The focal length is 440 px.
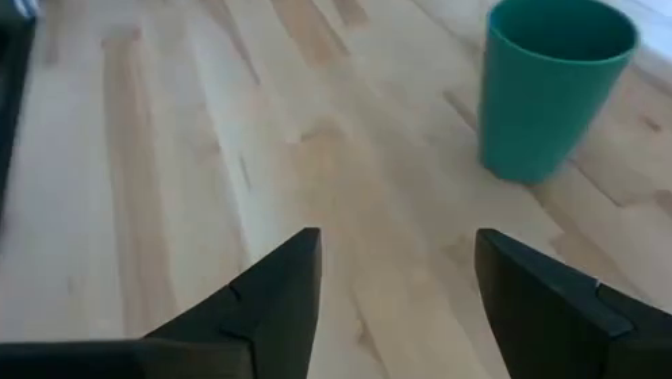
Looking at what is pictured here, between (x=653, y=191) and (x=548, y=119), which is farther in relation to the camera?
(x=653, y=191)

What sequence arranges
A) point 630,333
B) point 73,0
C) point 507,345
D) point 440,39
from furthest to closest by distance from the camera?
point 73,0 > point 440,39 > point 507,345 > point 630,333

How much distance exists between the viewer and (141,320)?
0.24 m

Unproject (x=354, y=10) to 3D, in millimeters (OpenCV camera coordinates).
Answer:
(20, -186, 446)

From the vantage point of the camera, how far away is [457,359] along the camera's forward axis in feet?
0.70

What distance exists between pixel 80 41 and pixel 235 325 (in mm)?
468

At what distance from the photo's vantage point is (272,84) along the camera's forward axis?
14.54 inches

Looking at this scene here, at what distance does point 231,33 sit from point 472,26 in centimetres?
23.6

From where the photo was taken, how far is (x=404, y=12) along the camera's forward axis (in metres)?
0.44

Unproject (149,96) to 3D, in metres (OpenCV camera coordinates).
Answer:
(-0.152, -0.077, 0.369)

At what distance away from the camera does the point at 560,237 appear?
25.4 cm

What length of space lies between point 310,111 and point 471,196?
0.14 m

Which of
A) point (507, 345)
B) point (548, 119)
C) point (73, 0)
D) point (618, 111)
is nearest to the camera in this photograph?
point (507, 345)

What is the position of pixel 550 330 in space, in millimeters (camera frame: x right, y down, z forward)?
(37, 24, 73)

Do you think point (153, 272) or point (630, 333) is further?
point (153, 272)

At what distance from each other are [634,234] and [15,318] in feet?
1.16

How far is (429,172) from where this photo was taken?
29.5 centimetres

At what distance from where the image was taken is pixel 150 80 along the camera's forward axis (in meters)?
0.38

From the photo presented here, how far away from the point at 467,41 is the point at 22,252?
0.38m

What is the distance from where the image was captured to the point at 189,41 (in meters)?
0.42

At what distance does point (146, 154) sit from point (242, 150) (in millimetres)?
69

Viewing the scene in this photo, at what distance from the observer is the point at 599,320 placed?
2.45 inches

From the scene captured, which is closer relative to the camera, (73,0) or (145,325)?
(145,325)
